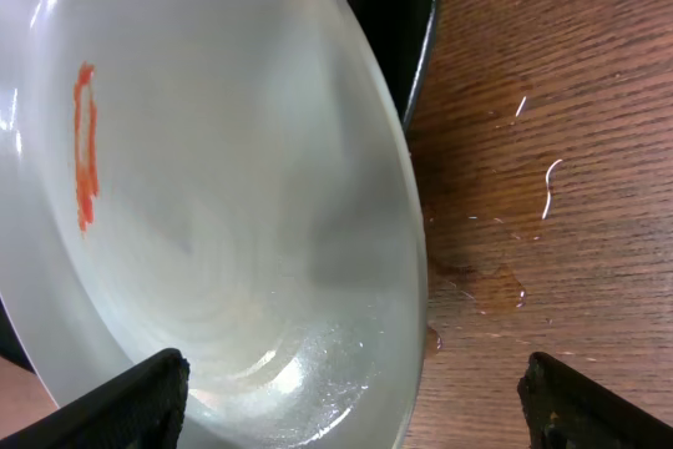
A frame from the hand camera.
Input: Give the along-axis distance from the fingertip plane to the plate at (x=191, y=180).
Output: Around 53 mm to go.
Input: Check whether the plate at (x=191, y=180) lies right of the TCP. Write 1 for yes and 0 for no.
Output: 0
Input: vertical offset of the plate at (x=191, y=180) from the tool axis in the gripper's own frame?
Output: Go 29 mm up.
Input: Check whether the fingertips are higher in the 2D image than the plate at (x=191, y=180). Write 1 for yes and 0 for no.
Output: 0.
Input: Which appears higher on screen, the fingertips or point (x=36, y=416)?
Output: In the picture, the fingertips appear higher than point (x=36, y=416).
